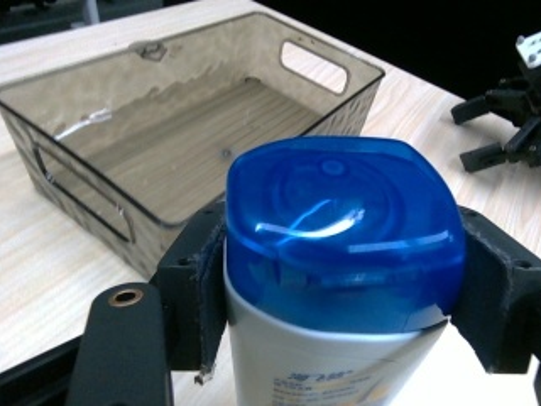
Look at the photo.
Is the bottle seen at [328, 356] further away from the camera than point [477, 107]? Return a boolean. false
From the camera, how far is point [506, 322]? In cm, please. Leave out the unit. 6.7
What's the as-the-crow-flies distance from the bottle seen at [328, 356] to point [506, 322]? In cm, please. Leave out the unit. 3.5
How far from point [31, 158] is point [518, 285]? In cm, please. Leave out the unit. 26.7
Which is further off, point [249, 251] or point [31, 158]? point [31, 158]
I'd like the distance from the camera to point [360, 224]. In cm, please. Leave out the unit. 7.1
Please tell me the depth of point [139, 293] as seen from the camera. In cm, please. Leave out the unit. 6.9
